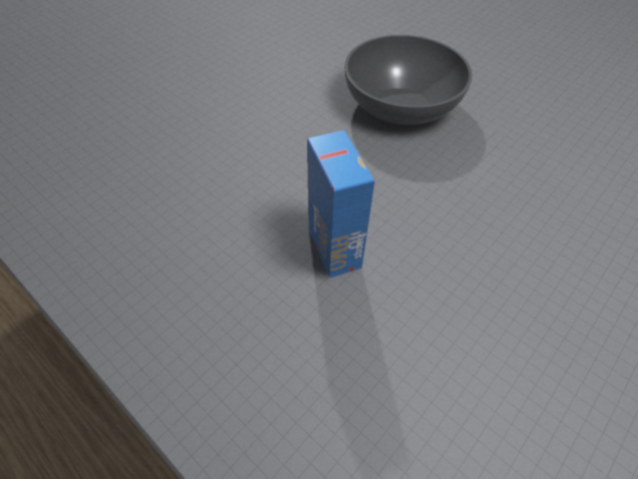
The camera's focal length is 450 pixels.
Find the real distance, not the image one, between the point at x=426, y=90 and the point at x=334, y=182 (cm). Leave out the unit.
23.9

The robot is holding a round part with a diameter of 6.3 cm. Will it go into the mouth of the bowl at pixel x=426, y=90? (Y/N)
Y

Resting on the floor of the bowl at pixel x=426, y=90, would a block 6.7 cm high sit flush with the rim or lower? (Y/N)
N

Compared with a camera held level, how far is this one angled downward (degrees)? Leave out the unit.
53

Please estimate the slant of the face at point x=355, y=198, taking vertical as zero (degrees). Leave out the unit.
0

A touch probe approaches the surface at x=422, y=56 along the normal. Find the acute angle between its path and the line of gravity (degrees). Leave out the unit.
64

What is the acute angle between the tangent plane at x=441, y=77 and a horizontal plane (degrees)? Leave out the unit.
49

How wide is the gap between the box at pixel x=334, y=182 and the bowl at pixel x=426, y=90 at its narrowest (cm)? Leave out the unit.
9.9

